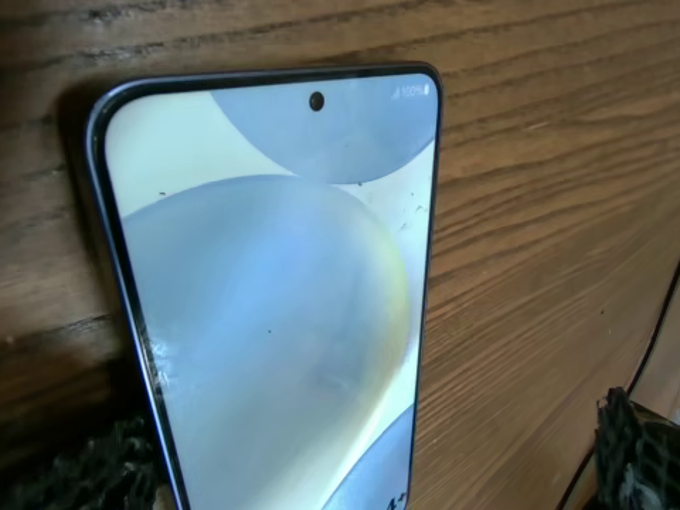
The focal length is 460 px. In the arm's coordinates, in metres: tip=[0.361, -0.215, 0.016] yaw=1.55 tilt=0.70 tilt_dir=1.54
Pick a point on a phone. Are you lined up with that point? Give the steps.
Phone: at (264, 169)
Going straight down, the gripper lands at: (322, 366)
Offset right in the image ~ -0.010 m
Offset up in the image ~ 0.050 m
Image right, in the arm's axes = (cos(yaw), sin(yaw)) = (cos(1.55), sin(1.55)) = (0.021, 1.000)
Image up, in the arm's axes = (-sin(yaw), cos(yaw)) = (-1.000, 0.021)
Move = offset right * image right + offset up * image up = -0.010 * (0.021, 1.000) + 0.050 * (-1.000, 0.021) = (-0.050, -0.009) m
New position = tip + move = (0.361, -0.215) + (-0.050, -0.009) = (0.311, -0.224) m
Distance to move = sqrt((-0.050)**2 + (-0.009)**2) = 0.051 m
Lined up (within 0.02 m)? 0.051 >= 0.02, so no
